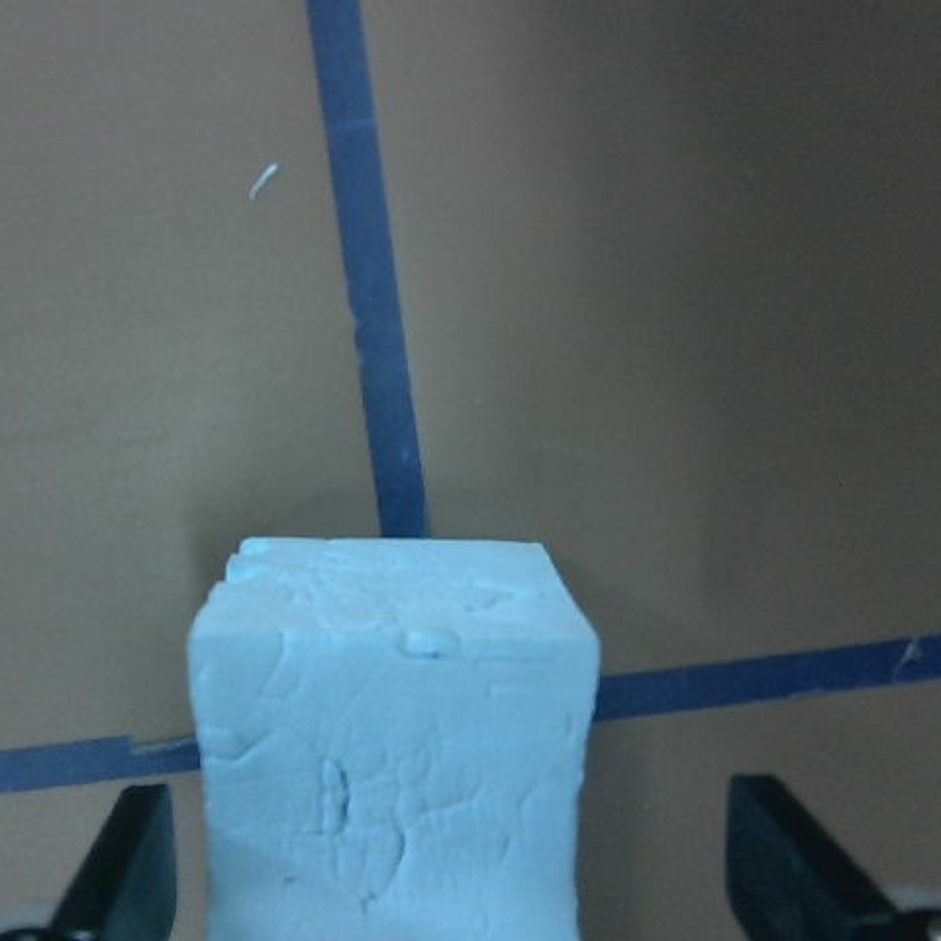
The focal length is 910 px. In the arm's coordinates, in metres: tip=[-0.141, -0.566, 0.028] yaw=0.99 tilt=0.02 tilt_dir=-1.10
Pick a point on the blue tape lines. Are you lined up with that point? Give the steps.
Blue tape lines: at (365, 295)
Spot straight below the gripper: (444, 800)
Error right in the picture: about -0.012 m
Error up in the picture: about 0.090 m
Picture right, in the arm's axes = (cos(yaw), sin(yaw)) = (cos(0.99), sin(0.99)) = (0.549, 0.836)
Picture up, in the arm's axes = (-sin(yaw), cos(yaw)) = (-0.836, 0.549)
Move = error right * picture right + error up * picture up = -0.012 * (0.549, 0.836) + 0.090 * (-0.836, 0.549) = (-0.082, 0.039) m
Target = tip + move = (-0.141, -0.566) + (-0.082, 0.039) = (-0.223, -0.527) m
Length of the move = sqrt((-0.082)^2 + 0.039^2) = 0.091 m
Lined up (within 0.02 m)? 0.091 >= 0.02, so no
